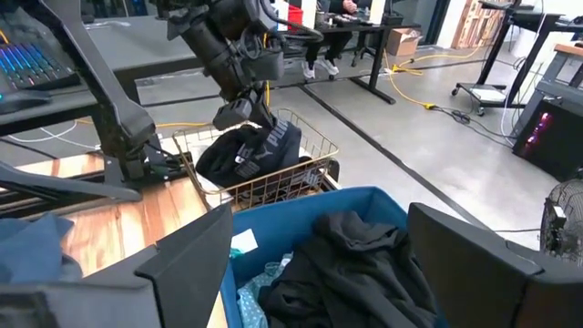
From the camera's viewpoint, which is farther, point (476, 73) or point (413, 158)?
point (476, 73)

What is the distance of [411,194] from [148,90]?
8.922ft

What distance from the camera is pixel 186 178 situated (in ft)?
2.257

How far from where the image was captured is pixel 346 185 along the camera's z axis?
6.643 feet

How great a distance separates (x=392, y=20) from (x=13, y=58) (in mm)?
2731

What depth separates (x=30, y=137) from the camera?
219.2 cm

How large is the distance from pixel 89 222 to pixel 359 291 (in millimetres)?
521

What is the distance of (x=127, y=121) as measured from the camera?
1.779ft

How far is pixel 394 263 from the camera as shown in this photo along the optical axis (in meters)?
0.394

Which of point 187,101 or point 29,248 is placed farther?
point 187,101

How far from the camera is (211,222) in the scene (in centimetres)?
8.7

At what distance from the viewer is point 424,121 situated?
9.488ft

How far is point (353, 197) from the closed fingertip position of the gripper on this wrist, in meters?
0.392

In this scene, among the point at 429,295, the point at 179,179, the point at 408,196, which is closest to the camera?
the point at 429,295

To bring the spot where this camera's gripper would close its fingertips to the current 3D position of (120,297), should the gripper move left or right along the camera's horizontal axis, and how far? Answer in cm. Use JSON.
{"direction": "left", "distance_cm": 3.9}

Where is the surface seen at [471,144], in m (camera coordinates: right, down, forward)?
(1.547, -0.173, 2.606)

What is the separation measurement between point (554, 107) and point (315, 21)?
1.975 m

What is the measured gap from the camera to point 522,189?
2.131m

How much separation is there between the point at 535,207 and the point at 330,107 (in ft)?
6.039

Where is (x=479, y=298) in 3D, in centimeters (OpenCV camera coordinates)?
(4.5, 3.3, 7.1)

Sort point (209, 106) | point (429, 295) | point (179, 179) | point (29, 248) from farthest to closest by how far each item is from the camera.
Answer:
point (209, 106) > point (179, 179) > point (29, 248) > point (429, 295)

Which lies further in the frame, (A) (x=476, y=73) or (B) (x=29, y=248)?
(A) (x=476, y=73)

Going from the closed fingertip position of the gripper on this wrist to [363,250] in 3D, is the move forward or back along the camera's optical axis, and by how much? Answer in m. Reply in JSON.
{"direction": "forward", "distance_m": 0.271}

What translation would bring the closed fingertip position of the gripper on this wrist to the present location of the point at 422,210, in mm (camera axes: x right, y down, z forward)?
(30, -3, -13)

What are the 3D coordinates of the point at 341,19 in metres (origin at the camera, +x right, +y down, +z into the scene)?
(0.367, -1.206, 2.457)

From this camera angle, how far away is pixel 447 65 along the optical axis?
4.346m

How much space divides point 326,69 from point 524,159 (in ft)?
7.173
